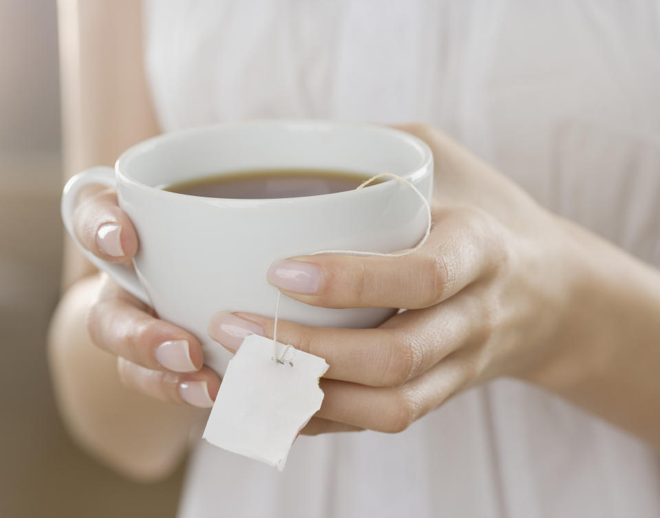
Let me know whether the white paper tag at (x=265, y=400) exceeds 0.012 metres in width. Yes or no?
yes
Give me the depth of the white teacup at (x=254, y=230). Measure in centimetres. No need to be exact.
28 centimetres
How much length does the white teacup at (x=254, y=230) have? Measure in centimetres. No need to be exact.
11 centimetres
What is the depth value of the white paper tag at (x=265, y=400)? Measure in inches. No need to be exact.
11 inches
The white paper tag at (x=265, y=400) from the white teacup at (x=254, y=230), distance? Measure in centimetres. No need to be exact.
5 centimetres
